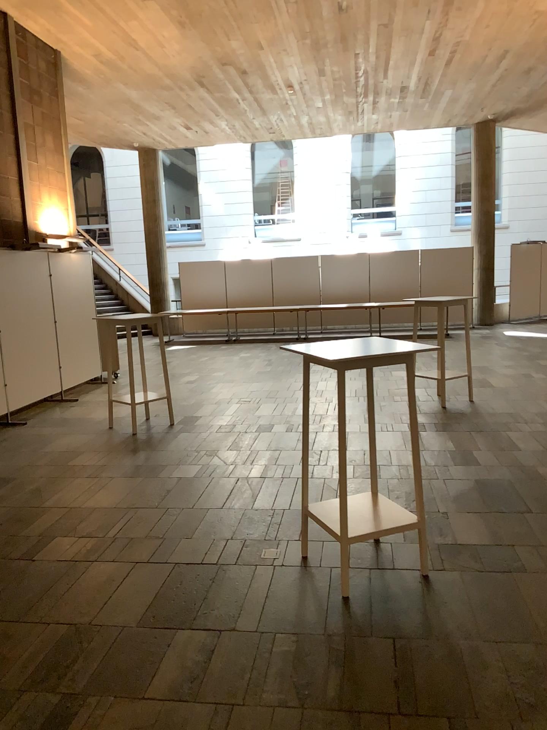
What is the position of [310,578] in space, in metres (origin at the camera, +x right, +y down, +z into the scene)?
(0.20, 1.14, 3.12)

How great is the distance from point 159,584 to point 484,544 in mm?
1778

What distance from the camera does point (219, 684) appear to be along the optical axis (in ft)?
7.68

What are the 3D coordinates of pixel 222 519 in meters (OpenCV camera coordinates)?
(-0.32, 1.04, 3.90)

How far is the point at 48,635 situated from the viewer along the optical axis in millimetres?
2697

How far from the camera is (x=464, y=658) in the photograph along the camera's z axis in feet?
7.97

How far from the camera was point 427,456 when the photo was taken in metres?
4.93

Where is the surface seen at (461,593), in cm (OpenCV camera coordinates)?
(90, 113, 290)

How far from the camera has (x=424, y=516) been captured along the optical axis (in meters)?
3.76

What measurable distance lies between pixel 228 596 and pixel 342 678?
81 centimetres

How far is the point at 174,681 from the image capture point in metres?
2.37

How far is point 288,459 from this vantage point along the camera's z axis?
4.97 metres

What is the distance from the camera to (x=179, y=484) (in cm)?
454

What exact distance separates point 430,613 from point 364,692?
62 cm

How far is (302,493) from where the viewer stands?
10.7 feet

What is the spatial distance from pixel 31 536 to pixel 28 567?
423mm
